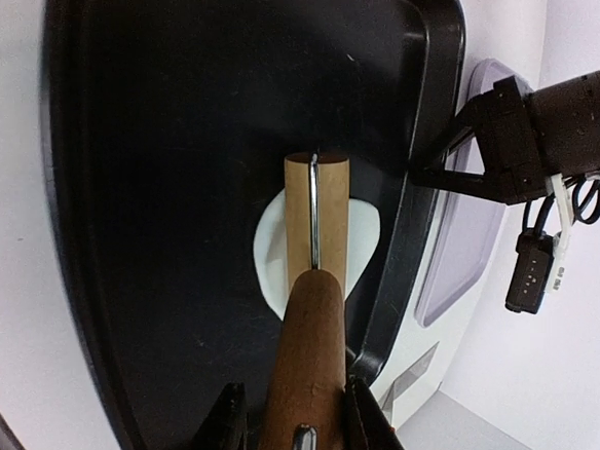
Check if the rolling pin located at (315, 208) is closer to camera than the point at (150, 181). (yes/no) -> No.
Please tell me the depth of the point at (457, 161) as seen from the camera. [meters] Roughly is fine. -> 0.31 meters.
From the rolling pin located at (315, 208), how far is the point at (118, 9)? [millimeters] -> 111 millimeters.
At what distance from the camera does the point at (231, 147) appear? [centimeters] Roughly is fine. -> 15 centimeters.
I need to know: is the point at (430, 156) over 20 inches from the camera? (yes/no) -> No.
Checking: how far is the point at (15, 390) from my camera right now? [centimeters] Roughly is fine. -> 11 centimeters.
